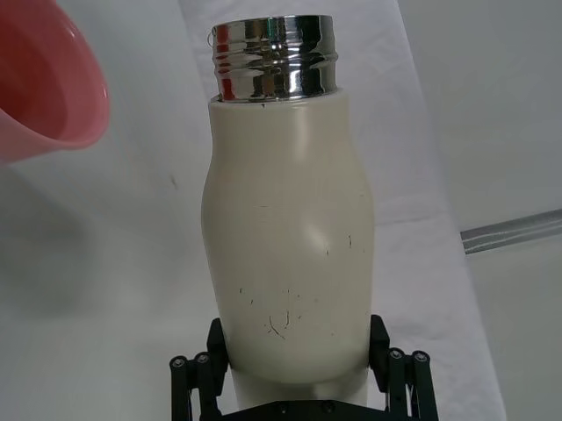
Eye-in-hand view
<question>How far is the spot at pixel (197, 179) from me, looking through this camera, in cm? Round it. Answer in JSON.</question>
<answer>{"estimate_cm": 41}</answer>
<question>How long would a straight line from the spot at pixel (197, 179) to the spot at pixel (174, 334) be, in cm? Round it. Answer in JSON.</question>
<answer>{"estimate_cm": 19}</answer>
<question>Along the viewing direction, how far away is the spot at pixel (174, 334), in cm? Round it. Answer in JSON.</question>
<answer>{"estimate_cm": 29}</answer>
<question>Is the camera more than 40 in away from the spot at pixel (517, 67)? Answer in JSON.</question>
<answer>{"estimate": false}</answer>
